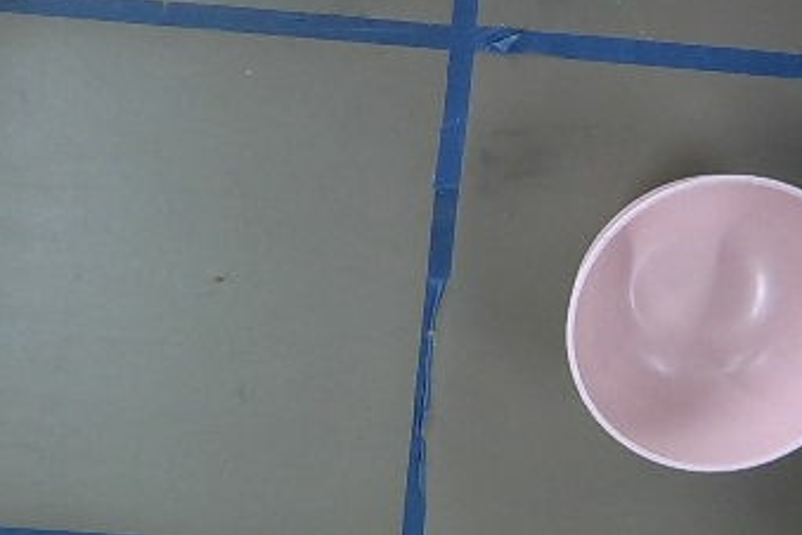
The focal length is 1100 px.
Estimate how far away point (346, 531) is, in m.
0.496
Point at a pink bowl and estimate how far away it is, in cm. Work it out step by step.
Pixel: (722, 308)
Opposite edges: (722, 176), (722, 469)
Size in the image = 469 − 176 = 293 px
True size ≈ 11.6 cm
Depth = focal length × true size ÷ size in the image = 1100 × 11.6 ÷ 293 = 43.5 cm
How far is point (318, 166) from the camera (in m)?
0.450
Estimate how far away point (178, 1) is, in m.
0.431
